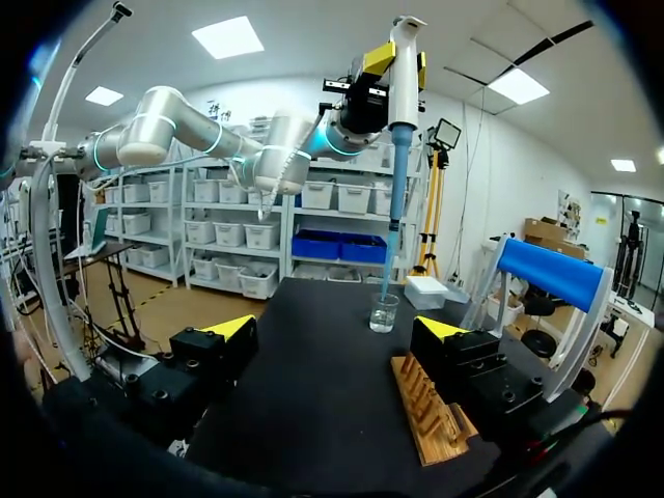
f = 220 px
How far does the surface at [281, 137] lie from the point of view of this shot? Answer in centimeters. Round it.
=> The depth is 36 centimeters.
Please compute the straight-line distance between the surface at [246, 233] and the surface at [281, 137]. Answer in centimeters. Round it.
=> It's about 178 centimeters.
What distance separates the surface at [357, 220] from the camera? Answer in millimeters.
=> Close to 2426 millimeters.
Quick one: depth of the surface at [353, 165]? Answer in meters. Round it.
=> Approximately 1.79 meters.
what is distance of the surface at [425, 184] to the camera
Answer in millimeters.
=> Depth: 1791 millimeters.
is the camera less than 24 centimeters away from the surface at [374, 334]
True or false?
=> False.
